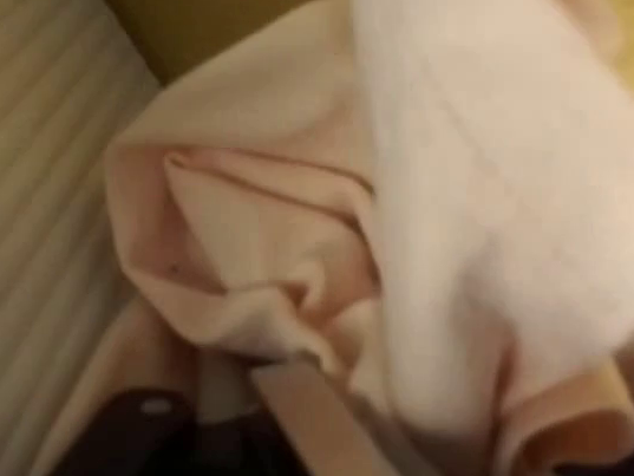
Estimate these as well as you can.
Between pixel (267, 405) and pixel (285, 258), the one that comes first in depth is pixel (267, 405).
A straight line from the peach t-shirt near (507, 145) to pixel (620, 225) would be 0.017 meters long.
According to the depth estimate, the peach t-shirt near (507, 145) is 0.115 meters from the camera.
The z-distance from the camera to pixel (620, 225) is 0.113 meters.
